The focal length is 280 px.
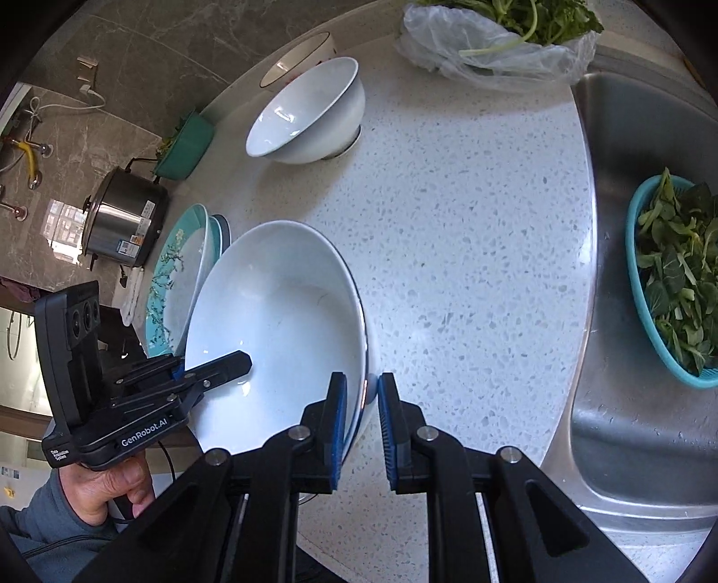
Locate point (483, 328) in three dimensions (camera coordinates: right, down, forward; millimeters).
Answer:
(59, 9, 123)

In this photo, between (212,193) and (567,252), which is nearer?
(567,252)

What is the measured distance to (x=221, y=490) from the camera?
0.172ft

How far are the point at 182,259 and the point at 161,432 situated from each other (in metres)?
0.263

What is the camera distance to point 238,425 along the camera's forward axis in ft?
0.520

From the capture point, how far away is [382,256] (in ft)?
0.531

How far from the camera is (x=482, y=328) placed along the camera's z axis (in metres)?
0.123

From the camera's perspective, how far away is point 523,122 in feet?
0.404

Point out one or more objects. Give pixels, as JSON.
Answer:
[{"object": "sink", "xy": [650, 425]}]

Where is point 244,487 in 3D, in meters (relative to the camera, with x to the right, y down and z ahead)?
(-0.032, 0.050, 0.061)

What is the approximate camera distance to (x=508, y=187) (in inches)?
4.96

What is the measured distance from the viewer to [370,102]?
0.201 m

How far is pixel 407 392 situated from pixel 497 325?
0.057 metres

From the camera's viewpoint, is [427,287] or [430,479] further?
[427,287]

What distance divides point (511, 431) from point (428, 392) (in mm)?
47

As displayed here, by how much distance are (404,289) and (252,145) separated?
0.569 ft

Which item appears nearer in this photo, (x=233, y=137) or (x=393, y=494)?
(x=393, y=494)

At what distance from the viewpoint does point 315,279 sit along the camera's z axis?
6.14 inches
